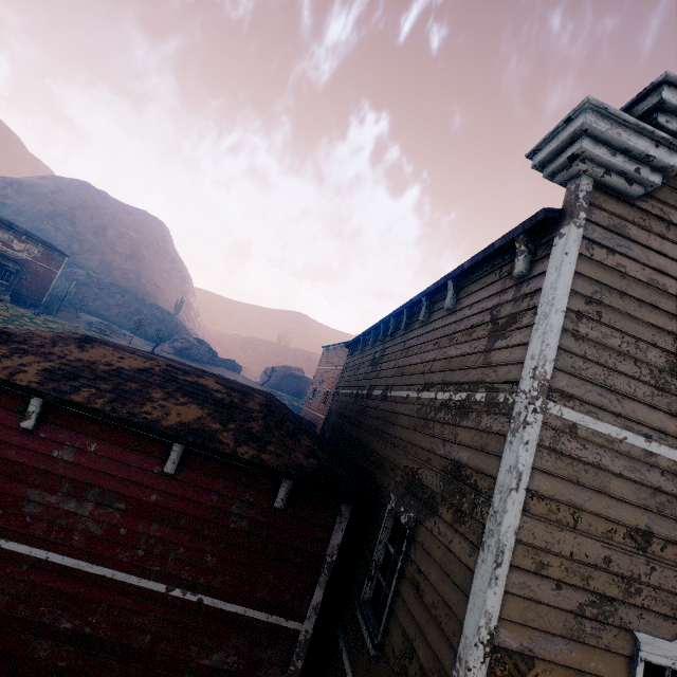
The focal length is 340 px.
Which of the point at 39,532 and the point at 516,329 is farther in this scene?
the point at 39,532

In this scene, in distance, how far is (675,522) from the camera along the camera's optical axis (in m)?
3.34

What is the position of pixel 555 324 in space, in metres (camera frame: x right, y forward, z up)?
(2.19, 3.40, 0.14)

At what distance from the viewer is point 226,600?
5137mm

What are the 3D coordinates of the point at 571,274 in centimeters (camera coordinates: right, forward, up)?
(243, 352, 67)

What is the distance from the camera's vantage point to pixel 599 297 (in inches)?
140

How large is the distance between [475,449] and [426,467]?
1.09 metres

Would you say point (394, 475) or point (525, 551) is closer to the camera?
point (525, 551)

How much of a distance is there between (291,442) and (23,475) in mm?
3939

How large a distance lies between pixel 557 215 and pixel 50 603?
328 inches

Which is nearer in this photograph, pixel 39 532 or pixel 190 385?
pixel 39 532

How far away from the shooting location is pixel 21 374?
509 centimetres

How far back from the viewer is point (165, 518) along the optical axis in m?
5.16

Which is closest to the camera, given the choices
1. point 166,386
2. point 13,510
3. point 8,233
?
point 13,510

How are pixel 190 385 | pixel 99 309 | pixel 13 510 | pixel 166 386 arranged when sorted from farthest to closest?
pixel 99 309, pixel 190 385, pixel 166 386, pixel 13 510

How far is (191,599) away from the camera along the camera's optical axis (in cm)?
506

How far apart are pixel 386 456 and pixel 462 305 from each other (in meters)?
3.03

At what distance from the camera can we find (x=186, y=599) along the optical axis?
506 centimetres

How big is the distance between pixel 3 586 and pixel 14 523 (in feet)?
2.71

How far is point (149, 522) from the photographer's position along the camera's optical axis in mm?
5129

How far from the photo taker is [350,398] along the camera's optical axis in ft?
36.9

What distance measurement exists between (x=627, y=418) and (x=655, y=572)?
143 centimetres

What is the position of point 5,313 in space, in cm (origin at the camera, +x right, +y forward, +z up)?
(-2784, 2833, 208)
